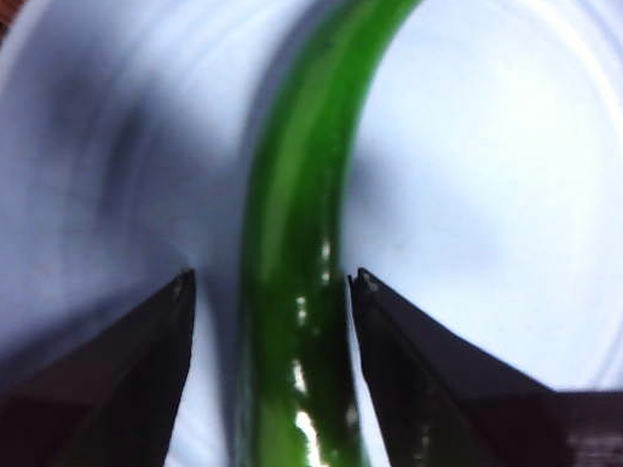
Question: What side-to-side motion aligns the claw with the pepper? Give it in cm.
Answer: 0.5 to the right

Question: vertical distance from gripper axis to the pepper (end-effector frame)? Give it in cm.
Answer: 1.9 down

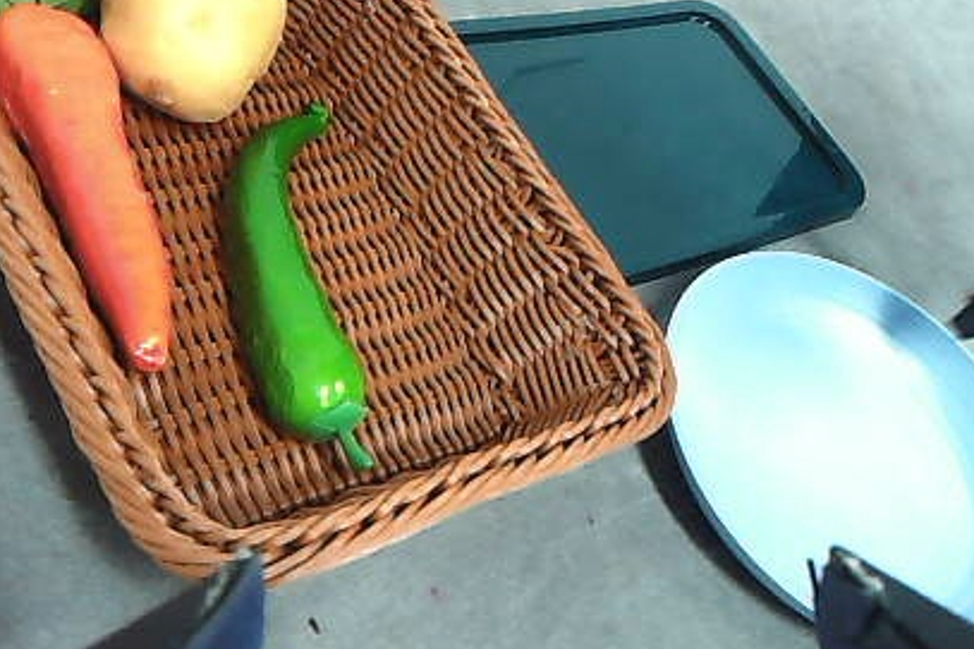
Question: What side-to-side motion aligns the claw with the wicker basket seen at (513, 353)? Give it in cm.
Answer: 1.2 to the left

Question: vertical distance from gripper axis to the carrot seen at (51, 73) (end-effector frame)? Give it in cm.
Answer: 3.7 up

